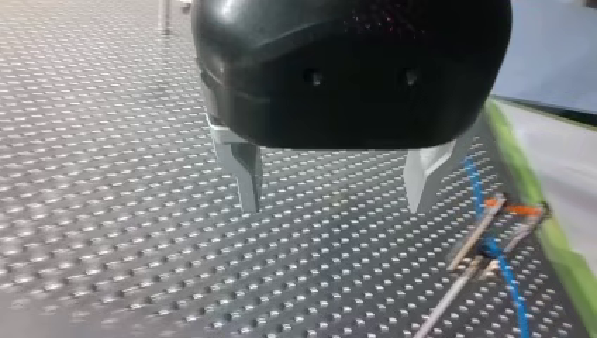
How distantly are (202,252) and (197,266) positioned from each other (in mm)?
15

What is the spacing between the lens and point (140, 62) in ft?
1.92

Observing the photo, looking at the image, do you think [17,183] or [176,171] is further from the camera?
[176,171]

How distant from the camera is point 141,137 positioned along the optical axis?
46.1cm

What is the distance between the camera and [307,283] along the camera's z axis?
0.36 metres

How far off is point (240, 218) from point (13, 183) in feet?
0.64

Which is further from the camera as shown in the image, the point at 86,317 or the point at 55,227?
the point at 55,227

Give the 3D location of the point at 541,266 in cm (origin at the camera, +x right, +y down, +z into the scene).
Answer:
(25.8, 9.2, 46.6)

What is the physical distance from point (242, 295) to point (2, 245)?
18.3 cm

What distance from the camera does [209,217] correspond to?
40.0cm

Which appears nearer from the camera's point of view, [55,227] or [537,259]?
[55,227]

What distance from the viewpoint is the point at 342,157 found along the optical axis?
21.09 inches

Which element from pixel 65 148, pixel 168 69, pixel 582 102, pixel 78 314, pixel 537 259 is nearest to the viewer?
pixel 78 314

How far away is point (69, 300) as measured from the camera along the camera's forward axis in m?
0.30

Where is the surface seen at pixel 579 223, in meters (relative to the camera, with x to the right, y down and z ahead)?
(0.365, 0.054, 0.568)

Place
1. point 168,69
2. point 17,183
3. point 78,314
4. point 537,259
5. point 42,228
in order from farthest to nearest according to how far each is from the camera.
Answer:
point 168,69 > point 537,259 > point 17,183 > point 42,228 > point 78,314

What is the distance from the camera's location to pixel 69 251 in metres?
0.33

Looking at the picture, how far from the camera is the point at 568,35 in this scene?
2.770 ft

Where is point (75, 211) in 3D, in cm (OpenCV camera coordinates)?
(-19.1, 2.5, 36.0)

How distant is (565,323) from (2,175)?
53.2cm

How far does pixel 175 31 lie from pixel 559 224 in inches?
24.69

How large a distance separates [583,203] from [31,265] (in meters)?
0.68

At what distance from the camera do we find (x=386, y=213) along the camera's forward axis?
470 millimetres
